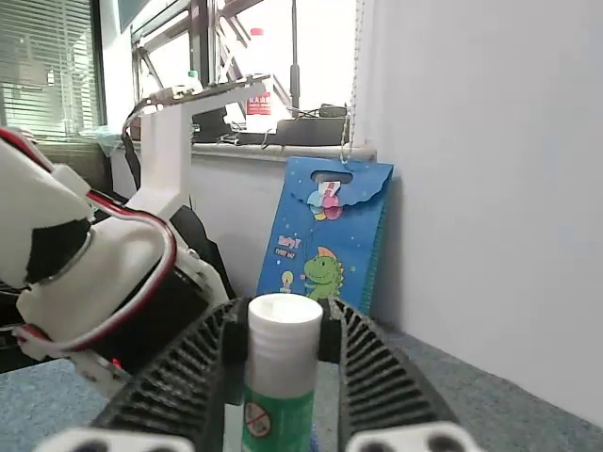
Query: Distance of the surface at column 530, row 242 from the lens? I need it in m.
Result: 0.465 m, roughly.
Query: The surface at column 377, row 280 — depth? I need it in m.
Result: About 0.639 m from the camera.
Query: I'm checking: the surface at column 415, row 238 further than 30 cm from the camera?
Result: yes
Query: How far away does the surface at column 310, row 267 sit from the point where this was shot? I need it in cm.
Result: I'd estimate 62.6 cm.
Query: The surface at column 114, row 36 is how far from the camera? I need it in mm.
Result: The surface at column 114, row 36 sits about 1888 mm away.
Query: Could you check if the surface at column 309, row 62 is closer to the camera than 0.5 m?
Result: no
